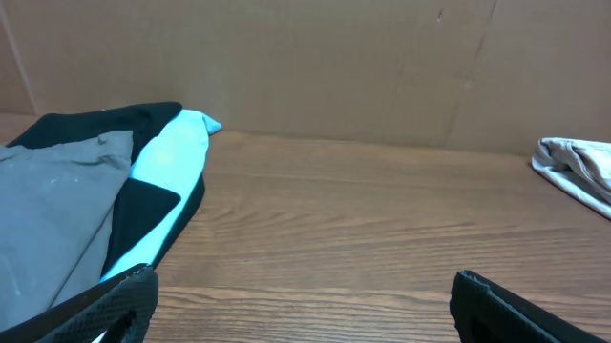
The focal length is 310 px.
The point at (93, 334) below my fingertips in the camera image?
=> Yes
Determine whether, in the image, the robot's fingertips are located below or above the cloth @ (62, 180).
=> Below
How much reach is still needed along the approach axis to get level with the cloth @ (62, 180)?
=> About 22.6 cm
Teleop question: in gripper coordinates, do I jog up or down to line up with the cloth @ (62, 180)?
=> Down
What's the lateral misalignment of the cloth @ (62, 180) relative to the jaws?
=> Left 26.6 cm
